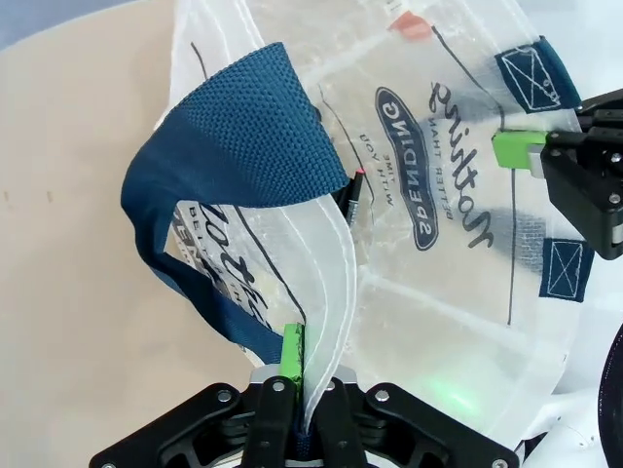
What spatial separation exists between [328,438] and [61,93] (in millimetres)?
434

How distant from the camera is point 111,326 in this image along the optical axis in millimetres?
367

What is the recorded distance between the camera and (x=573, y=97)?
0.13 meters

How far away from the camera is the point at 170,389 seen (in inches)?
15.53

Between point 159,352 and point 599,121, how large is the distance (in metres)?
0.46

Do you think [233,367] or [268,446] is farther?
[233,367]

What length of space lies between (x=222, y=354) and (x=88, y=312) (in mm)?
173

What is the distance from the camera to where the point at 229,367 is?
0.42 m

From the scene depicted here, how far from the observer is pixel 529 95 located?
0.492 ft

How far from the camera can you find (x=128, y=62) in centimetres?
34.4

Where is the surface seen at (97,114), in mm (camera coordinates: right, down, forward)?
(-236, -145, 339)

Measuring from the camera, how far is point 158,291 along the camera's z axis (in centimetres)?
38.4

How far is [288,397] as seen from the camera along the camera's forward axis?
0.305 ft

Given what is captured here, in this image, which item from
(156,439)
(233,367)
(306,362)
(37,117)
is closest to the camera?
(156,439)

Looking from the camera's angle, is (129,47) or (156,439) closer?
(156,439)

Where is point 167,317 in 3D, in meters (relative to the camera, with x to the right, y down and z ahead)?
(-0.160, 0.089, 0.390)

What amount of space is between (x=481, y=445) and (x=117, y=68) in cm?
45.3
